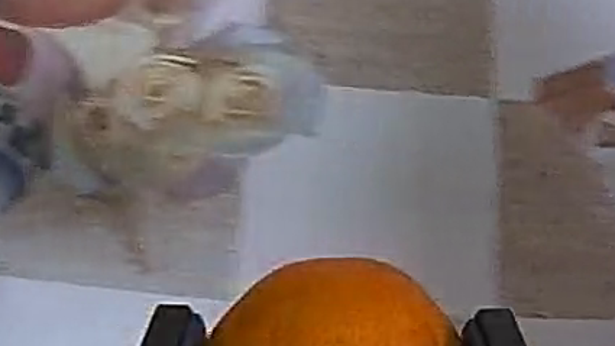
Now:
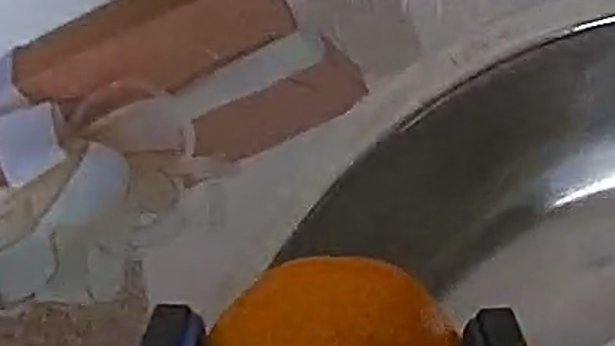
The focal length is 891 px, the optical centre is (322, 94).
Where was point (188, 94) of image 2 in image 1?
out of view
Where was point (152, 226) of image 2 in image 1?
out of view
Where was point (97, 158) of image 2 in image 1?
out of view
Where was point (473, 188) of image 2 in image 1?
out of view
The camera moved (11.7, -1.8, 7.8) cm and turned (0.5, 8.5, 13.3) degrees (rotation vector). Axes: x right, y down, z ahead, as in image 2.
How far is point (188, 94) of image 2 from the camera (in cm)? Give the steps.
In image 1: out of view, so can't triangulate
Estimated depth ~ 18.5 cm
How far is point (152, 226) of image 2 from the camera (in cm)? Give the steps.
In image 1: out of view, so can't triangulate
Estimated depth ~ 17.1 cm
